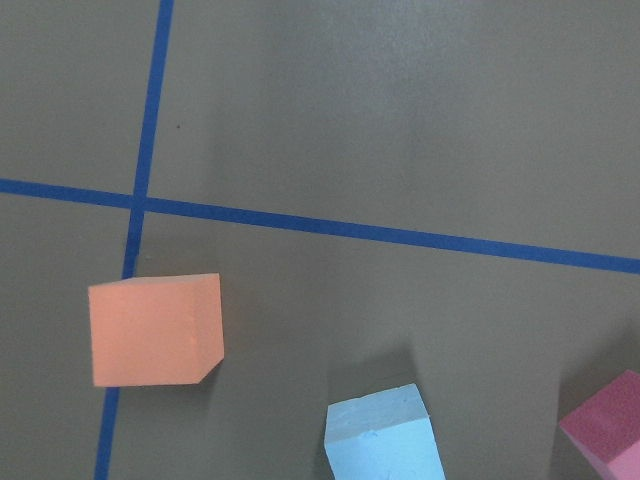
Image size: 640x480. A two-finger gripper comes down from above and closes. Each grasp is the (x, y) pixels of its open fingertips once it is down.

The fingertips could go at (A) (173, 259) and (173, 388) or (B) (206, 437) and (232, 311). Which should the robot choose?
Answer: A

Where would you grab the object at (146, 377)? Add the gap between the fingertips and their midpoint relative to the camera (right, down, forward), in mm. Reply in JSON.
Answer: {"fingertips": [[145, 387], [168, 261]], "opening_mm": 82, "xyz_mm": [-104, 55, 294]}

